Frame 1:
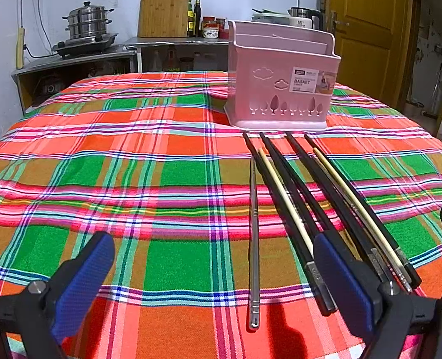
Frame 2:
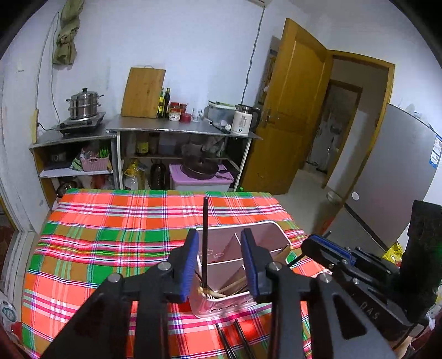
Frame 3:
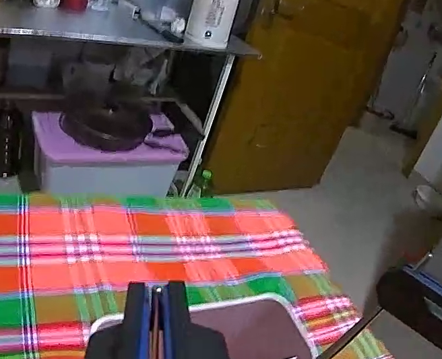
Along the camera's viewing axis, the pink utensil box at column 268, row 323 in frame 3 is 30.3 centimetres out.
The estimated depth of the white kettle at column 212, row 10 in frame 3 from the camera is 122.2 centimetres.
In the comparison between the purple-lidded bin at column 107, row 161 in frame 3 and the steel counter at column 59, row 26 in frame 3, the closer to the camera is the steel counter.
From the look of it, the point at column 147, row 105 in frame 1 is 37.9 centimetres from the camera.
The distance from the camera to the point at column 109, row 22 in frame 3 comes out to 122.4 centimetres.
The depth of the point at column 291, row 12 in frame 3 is 146.6 centimetres.
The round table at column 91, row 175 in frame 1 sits 23.4 centimetres from the camera.
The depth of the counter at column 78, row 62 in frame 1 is 104.9 centimetres.
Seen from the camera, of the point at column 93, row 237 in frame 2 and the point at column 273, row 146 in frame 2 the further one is the point at column 273, row 146 in frame 2.
